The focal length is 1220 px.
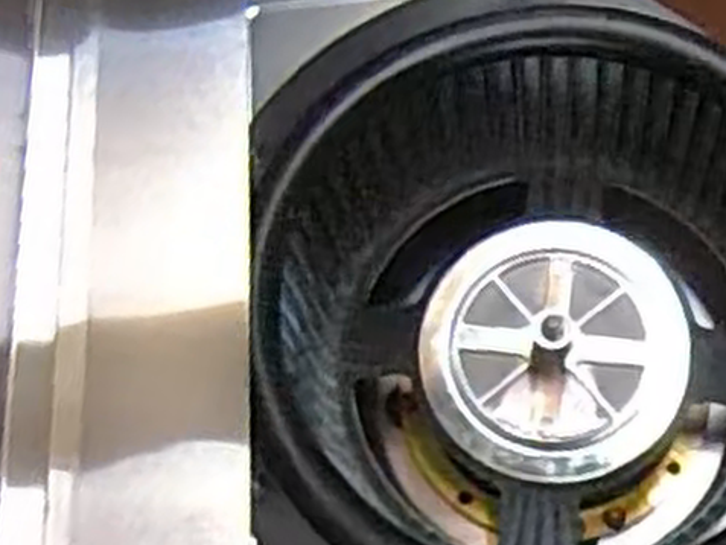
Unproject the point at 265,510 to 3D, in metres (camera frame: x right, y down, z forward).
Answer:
(-0.036, 0.090, 0.471)

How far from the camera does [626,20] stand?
52.3 cm

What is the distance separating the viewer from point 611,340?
0.55m

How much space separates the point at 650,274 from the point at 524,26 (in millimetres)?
129

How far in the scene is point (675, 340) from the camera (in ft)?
1.81

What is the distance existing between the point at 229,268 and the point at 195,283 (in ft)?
0.09

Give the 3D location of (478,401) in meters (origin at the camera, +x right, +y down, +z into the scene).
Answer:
(0.053, 0.058, 0.555)

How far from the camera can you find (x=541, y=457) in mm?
542

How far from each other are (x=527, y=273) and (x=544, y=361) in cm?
4.5

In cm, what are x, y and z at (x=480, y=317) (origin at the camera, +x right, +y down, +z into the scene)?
(5.5, 2.1, 56.9)

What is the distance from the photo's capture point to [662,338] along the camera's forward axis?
1.801 ft

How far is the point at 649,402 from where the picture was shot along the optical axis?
21.39 inches

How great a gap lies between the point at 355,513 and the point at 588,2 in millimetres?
246

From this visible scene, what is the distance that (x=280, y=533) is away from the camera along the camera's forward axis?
1.534ft

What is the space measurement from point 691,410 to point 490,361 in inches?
4.45

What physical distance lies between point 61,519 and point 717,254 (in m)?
0.32

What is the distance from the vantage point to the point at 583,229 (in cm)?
57.1

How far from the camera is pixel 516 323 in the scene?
559mm
